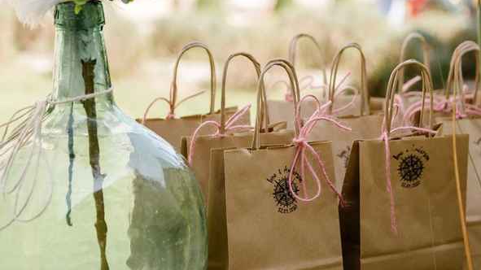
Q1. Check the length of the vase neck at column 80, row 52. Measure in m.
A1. 0.113 m

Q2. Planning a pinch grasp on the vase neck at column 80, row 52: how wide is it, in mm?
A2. 64 mm

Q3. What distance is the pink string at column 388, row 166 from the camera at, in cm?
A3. 150.4 cm

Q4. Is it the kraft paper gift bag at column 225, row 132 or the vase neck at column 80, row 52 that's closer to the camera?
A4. the vase neck

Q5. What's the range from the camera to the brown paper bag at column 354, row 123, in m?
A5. 1.734 m

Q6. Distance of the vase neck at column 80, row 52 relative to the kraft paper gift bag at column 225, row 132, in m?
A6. 0.362 m

